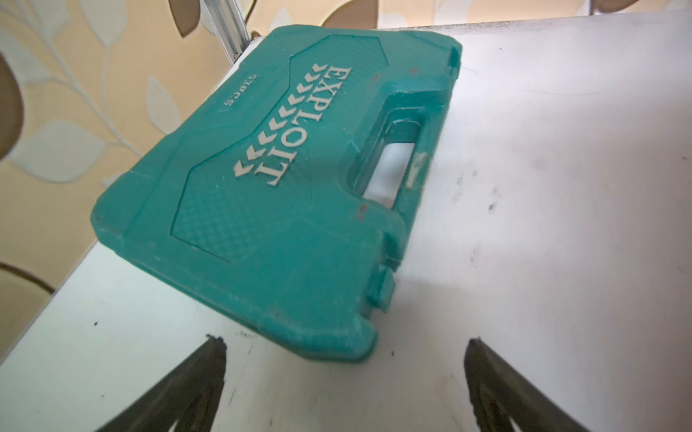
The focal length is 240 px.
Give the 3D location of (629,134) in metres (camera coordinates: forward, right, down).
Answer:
(0.192, 0.226, -0.060)

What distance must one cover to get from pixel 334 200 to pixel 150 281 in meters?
0.162

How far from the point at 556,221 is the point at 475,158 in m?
0.070

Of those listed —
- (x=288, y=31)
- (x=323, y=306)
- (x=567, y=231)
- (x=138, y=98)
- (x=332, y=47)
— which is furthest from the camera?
(x=138, y=98)

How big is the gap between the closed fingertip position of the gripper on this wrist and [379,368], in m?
0.052

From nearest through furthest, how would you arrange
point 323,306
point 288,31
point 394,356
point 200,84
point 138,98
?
point 323,306 < point 394,356 < point 288,31 < point 138,98 < point 200,84

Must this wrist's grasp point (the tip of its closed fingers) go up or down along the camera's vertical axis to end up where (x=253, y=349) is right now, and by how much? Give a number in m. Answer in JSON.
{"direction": "down", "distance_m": 0.027}

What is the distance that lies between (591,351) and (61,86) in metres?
0.442

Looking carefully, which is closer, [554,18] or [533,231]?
[533,231]

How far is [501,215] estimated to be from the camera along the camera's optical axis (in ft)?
0.560

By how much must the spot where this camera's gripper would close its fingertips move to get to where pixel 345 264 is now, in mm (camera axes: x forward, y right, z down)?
(16, 0, -29)

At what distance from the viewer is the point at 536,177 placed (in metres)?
0.183

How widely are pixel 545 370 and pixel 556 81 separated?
0.820 ft

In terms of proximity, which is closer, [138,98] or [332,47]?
[332,47]

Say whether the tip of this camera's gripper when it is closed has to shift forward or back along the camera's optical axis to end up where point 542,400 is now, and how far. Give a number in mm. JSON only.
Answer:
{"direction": "back", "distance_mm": 31}

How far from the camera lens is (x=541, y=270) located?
148 mm

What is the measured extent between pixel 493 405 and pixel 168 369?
0.580ft

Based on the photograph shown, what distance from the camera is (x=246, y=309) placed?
0.108m

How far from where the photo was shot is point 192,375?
0.075 m

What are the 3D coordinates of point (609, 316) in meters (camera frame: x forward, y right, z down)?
(0.131, 0.144, 0.052)

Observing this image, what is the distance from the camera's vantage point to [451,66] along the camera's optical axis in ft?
0.648

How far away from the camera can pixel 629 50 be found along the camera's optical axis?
24.6cm

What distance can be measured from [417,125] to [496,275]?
0.116 metres

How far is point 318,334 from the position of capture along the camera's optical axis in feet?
0.321

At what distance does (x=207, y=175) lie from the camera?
0.153 m

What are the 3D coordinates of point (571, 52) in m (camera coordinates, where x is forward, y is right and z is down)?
(0.258, 0.242, -0.163)

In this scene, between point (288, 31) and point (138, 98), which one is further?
point (138, 98)
